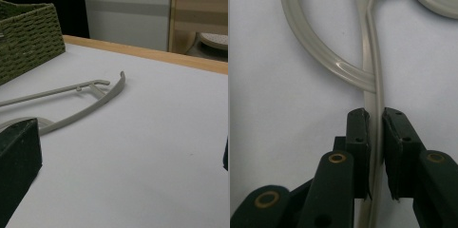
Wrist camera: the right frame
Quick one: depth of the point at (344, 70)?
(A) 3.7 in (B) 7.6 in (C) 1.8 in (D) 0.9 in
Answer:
A
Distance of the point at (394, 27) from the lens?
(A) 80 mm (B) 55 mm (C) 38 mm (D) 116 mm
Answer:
D
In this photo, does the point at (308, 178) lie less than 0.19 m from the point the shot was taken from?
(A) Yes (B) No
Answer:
A
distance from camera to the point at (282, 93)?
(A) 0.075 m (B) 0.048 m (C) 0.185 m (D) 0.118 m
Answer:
D
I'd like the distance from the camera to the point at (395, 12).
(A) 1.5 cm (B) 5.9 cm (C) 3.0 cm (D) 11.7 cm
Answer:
D
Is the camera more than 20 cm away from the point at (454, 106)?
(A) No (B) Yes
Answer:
A
